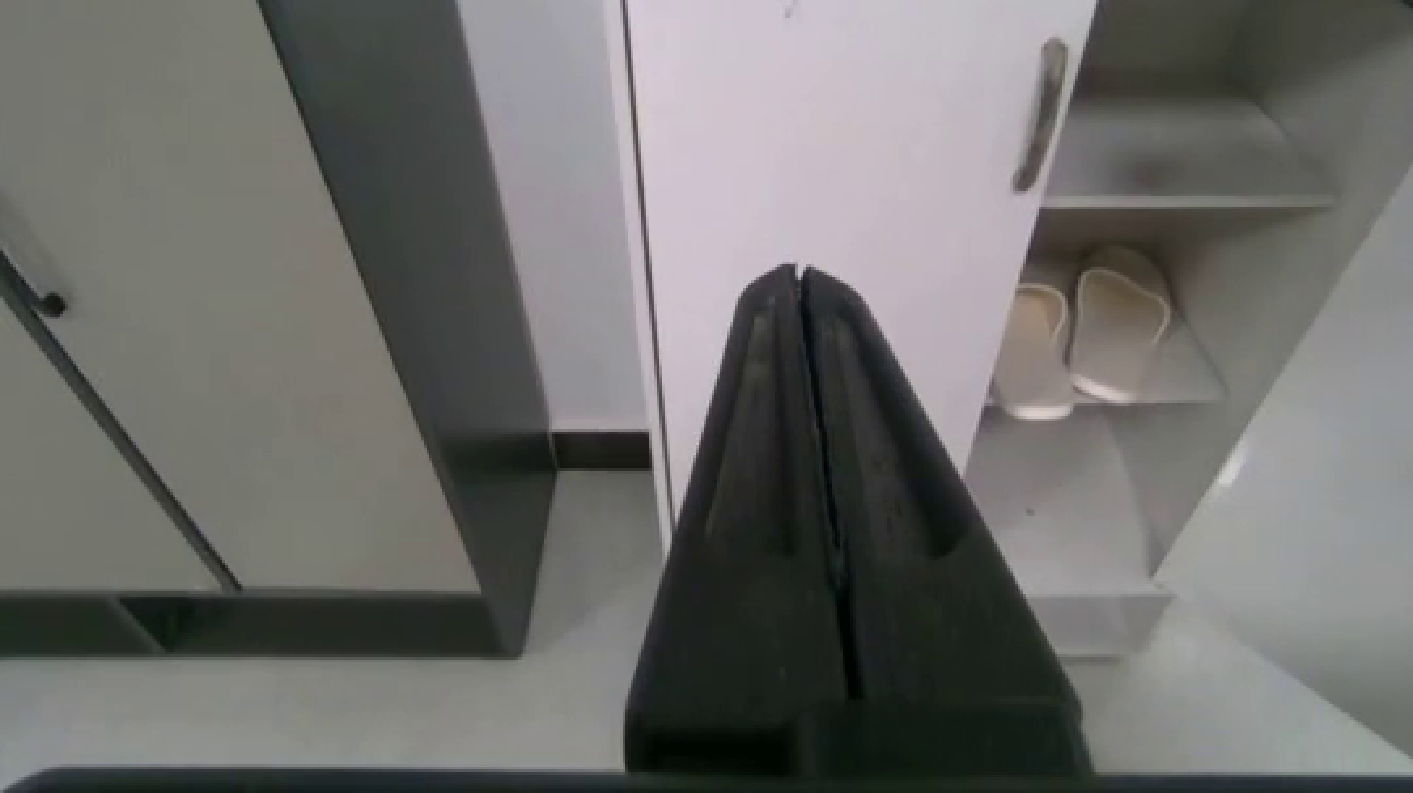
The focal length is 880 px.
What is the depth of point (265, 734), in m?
0.89
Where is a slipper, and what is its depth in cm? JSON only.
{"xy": [1126, 312], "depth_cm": 78.5}
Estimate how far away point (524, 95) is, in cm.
77.2
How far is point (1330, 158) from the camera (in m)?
0.59
